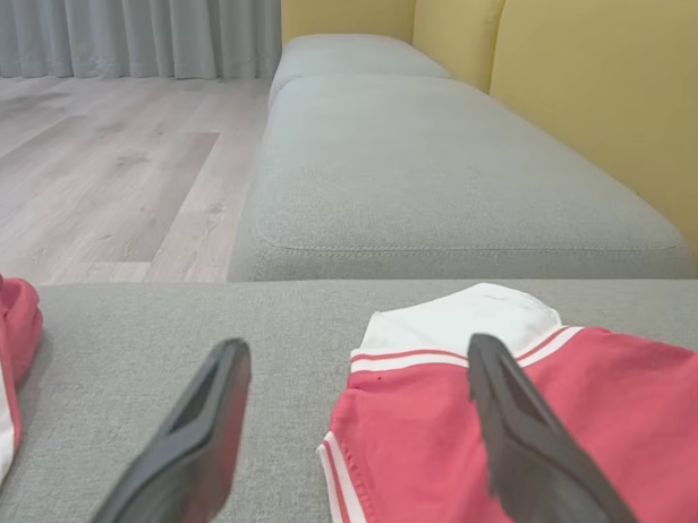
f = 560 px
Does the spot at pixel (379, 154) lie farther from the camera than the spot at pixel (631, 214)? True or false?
True
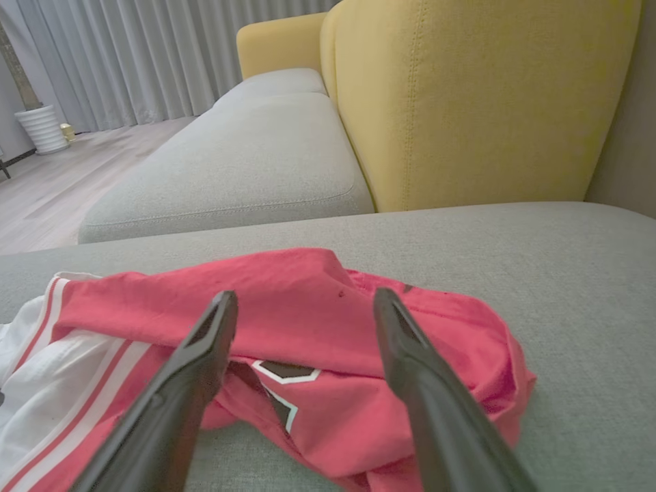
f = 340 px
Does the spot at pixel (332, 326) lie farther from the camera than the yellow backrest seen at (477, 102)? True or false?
False
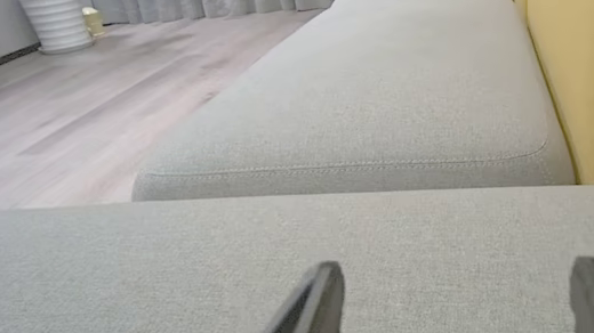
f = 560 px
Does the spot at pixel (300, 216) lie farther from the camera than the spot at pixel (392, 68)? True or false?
False
